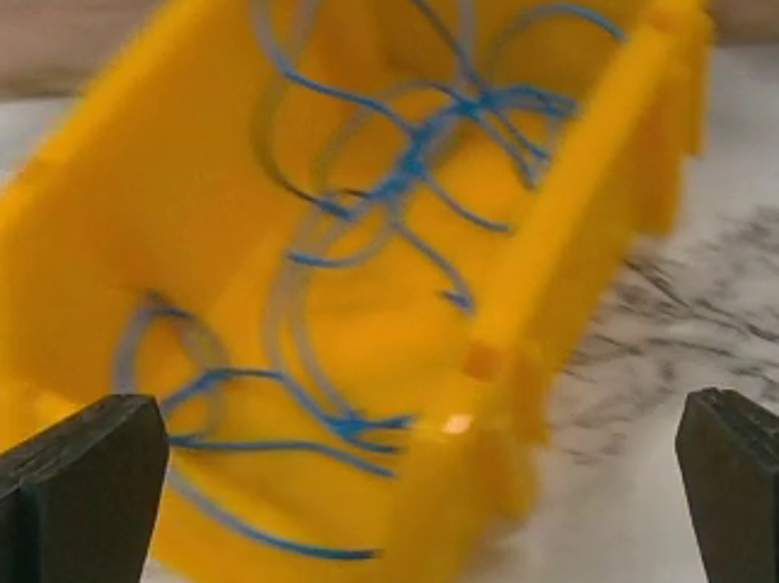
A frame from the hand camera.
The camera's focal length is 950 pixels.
(1) For this frame, decide whether the end effector is aligned with the yellow bin @ (146, 197) to within 4 cm.
Options: No | Yes
Solution: No
(2) Quick check: fingertips to the yellow bin @ (146, 197), along the approach axis, how far?
Options: 19.0 cm | 8.9 cm
Solution: 8.9 cm
